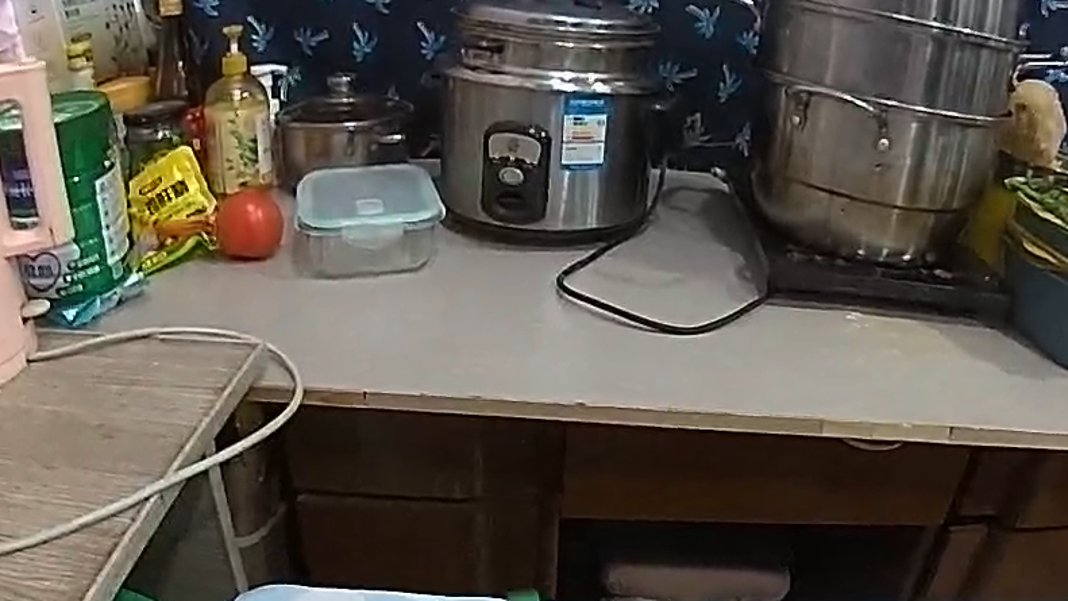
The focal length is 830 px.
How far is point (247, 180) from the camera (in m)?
0.945
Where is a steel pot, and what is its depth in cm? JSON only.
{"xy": [334, 130], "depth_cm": 96.7}
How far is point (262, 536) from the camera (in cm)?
85.5
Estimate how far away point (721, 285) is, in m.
0.842
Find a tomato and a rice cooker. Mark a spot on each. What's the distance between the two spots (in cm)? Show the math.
Tomato: pixel (250, 222), depth ≈ 82.6 cm
Rice cooker: pixel (551, 88), depth ≈ 80.8 cm
Offset in the image plane ≈ 34.7 cm
Depth offset = 82.6 - 80.8 = 1.8 cm
Distance = √(offset in the image plane² + depth offset²) = √(34.7² + 1.8²) = 34.7 cm
